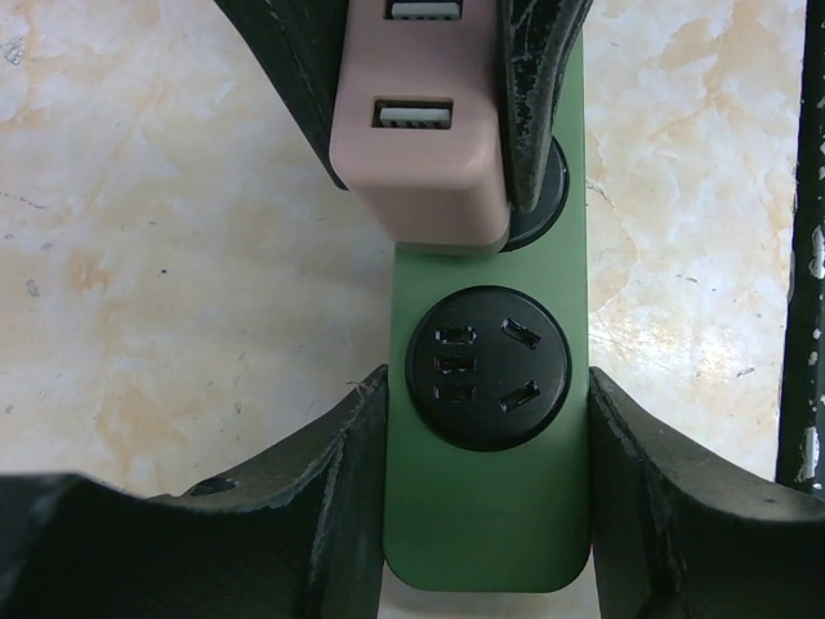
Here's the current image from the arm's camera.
Question: A horizontal line sweeps up the photo from the bottom edge. Which of the plug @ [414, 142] or the green power strip does it touch first?
Answer: The green power strip

Question: In a top-to-bottom list of what's in the photo, would the plug be placed after the green power strip?
Answer: No

Question: If a torch held at the camera lights two identical objects, which ends up lit more strongly, the socket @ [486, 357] or the plug?
Answer: The plug

